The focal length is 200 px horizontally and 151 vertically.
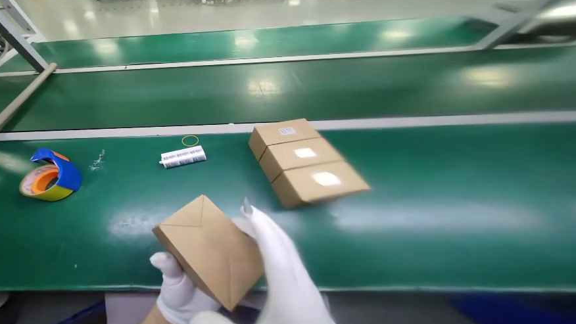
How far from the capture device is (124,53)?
154.16 inches

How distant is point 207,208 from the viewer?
0.248 m

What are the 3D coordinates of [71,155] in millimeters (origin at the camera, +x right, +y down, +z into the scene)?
(-527, 1, 368)

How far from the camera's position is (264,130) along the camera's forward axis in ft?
1.464

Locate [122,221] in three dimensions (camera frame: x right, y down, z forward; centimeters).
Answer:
(-30.6, 16.7, 34.9)

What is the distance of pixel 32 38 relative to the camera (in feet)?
1.855

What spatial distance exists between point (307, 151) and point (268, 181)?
0.125m

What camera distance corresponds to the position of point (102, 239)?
319 mm

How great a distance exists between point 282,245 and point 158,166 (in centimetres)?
36.1

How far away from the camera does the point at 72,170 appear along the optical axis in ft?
1.141

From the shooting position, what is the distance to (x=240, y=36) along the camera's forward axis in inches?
171.82

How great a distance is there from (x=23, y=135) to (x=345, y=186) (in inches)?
33.22

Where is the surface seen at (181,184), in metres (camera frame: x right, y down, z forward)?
(-0.223, 0.077, 0.433)

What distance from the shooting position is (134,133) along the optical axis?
1.617 feet

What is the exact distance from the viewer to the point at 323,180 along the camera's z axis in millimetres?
401
